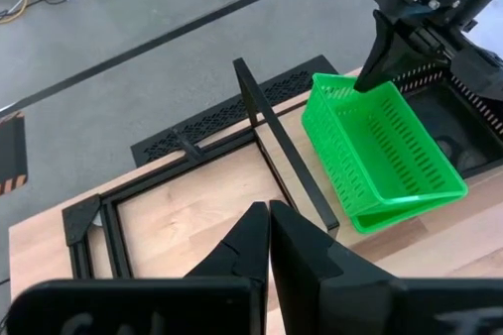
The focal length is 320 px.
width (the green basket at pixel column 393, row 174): 5 inches
